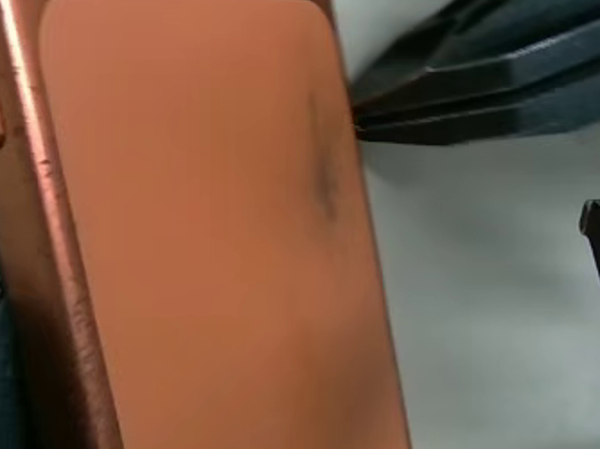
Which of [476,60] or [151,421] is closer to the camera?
[151,421]

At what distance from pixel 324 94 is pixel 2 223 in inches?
2.16

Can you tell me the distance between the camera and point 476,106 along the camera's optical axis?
0.11 meters

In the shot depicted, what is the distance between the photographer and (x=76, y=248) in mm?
67

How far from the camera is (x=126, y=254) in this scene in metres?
0.07

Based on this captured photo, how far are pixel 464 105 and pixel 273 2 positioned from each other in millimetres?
36

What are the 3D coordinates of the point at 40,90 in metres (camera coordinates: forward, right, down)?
(0.065, -0.024, -0.013)

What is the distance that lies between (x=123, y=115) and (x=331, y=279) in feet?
0.14

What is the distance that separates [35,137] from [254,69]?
0.04 m

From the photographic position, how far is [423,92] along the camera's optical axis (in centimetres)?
11.5

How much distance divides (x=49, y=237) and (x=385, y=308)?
0.207 ft

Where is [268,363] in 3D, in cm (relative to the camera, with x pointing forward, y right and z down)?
(9.0, -0.4, 1.7)

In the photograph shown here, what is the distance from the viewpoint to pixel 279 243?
0.313 ft

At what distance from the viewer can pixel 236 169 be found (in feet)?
0.29

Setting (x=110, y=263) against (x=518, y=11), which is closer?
(x=110, y=263)

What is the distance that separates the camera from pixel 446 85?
0.371 feet

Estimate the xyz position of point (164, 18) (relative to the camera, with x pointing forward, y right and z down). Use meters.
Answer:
(0.080, -0.016, -0.024)

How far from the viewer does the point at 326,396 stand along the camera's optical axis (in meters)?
0.10

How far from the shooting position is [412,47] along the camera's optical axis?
124 mm
